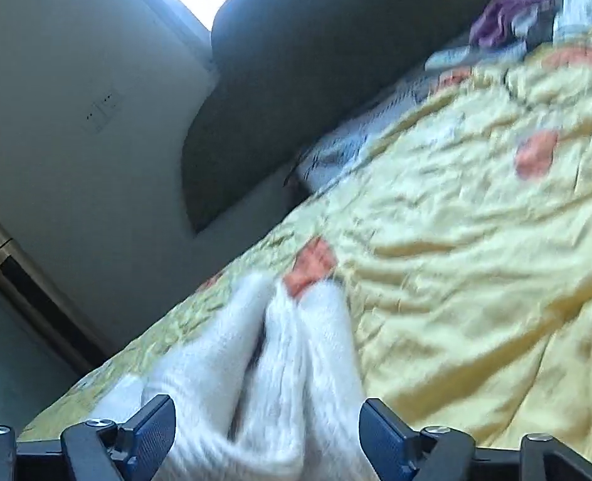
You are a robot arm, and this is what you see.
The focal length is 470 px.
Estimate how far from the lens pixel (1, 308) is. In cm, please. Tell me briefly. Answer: From the viewpoint of this photo, pixel (1, 308) is 150.7cm away.
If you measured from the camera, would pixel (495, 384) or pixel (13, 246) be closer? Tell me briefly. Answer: Of pixel (495, 384) and pixel (13, 246), the shallower in depth is pixel (495, 384).
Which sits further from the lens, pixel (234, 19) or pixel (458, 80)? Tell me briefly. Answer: Of pixel (458, 80) and pixel (234, 19), the camera is farther from pixel (234, 19).
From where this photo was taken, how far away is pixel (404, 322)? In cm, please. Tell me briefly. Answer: From the viewpoint of this photo, pixel (404, 322) is 28.6cm away.
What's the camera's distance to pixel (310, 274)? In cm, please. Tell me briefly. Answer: The range from the camera to pixel (310, 274) is 48.1cm.
